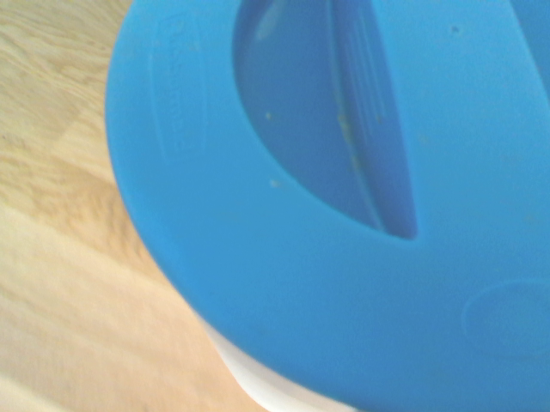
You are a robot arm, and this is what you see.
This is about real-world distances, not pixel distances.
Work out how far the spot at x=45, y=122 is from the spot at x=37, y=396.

~19.7 cm.

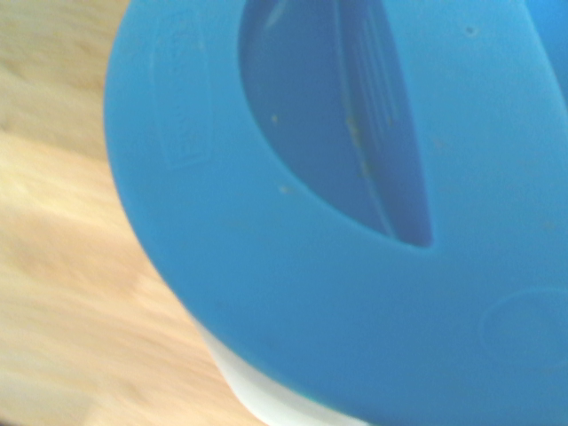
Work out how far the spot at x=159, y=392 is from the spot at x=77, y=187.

~17.4 cm.

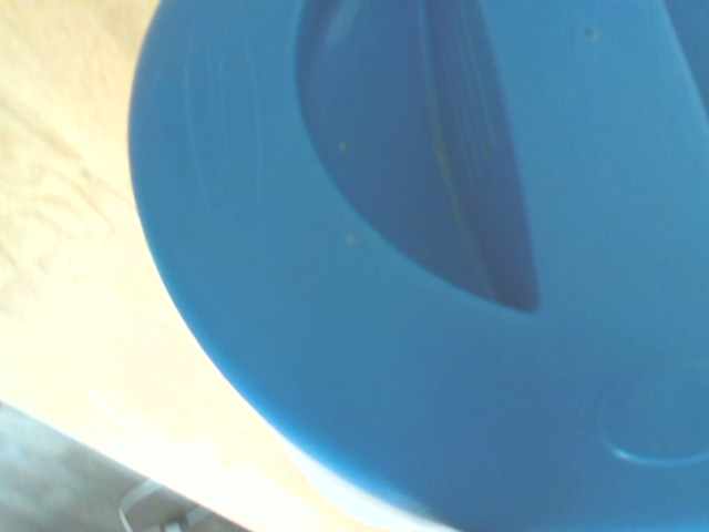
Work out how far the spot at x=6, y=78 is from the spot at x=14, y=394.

~20.5 cm.

